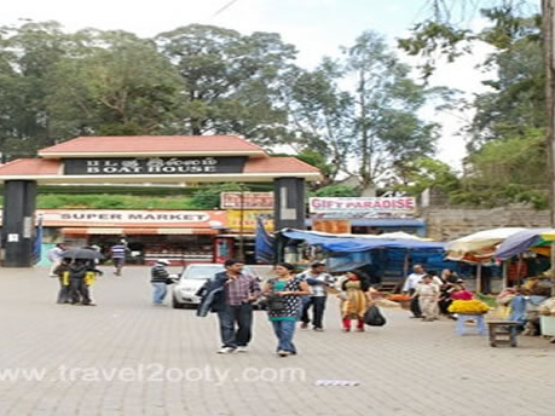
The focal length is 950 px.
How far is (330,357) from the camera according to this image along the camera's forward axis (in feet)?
41.7

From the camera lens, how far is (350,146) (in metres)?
74.0

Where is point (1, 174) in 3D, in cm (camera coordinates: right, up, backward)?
(-1155, 140, -3882)

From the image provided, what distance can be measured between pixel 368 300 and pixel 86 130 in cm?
5713

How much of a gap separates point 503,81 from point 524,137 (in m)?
26.5

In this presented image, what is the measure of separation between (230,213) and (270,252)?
7804 millimetres

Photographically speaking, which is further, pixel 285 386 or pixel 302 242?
pixel 302 242

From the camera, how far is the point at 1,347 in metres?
12.9

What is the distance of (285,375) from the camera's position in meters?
10.3

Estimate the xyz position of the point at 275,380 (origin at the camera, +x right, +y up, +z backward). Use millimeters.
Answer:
(-28, -1783, -9839)

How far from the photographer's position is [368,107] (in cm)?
7222

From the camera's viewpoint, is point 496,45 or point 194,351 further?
point 496,45

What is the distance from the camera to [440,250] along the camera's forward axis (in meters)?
30.8

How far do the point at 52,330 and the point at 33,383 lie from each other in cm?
718

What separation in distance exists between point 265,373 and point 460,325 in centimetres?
723

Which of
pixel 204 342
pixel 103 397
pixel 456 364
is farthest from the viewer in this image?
pixel 204 342

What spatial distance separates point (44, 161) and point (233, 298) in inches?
1127

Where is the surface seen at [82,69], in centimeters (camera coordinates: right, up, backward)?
(-1496, 1068, -7177)

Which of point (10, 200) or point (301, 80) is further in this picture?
point (301, 80)

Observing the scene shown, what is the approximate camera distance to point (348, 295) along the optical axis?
1781 centimetres

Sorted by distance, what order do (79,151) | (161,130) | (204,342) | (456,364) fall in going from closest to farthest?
(456,364) < (204,342) < (79,151) < (161,130)

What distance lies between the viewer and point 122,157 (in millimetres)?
38702

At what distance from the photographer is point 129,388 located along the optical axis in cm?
886
